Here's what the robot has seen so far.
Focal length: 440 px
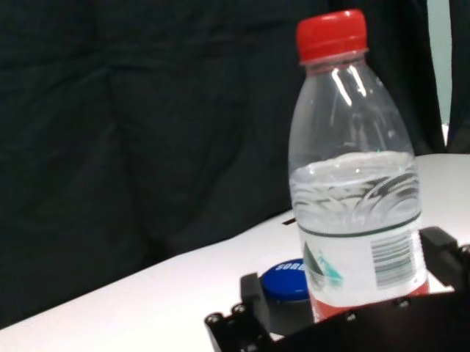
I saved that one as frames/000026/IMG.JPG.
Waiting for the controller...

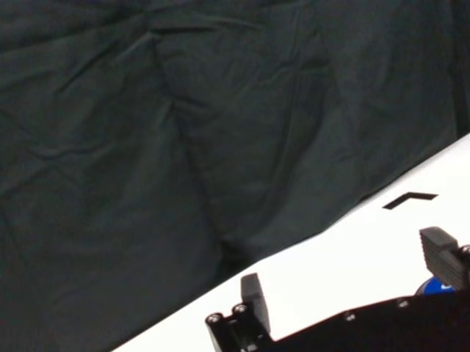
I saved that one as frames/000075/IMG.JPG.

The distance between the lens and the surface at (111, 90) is 37.0 centimetres.
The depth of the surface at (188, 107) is 41.9 centimetres.
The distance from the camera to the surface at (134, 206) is 39.3 centimetres.
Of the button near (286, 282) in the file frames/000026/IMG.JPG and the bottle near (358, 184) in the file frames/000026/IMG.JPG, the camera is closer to the bottle.
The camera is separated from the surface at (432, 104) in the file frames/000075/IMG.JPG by 56.0 centimetres.
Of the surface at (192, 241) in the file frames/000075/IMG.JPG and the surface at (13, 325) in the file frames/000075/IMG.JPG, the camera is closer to the surface at (13, 325) in the file frames/000075/IMG.JPG.
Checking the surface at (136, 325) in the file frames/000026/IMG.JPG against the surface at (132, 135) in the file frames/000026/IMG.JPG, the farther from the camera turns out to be the surface at (132, 135) in the file frames/000026/IMG.JPG.
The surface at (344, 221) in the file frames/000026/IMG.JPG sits 20.5 centimetres from the camera.
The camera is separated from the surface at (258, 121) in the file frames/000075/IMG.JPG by 44.4 centimetres.
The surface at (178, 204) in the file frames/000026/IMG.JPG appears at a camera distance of 58.0 centimetres.
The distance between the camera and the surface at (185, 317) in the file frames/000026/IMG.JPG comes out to 42.2 centimetres.
